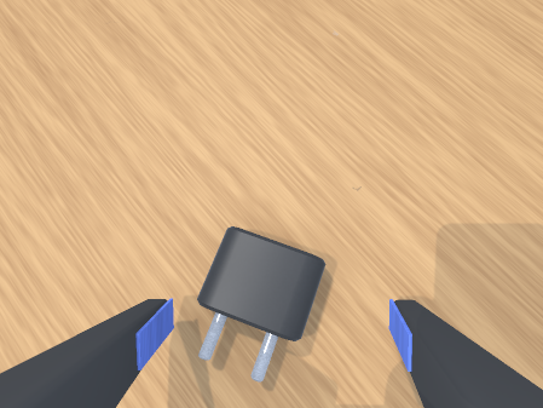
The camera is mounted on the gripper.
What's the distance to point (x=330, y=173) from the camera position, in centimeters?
14.1 cm
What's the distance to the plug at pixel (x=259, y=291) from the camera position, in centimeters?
11.7 cm
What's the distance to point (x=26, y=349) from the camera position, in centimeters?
13.9 cm
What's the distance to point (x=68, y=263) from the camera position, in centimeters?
14.5 cm
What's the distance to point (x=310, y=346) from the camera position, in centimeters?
12.7 cm
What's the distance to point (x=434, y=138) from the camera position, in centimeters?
14.0 cm
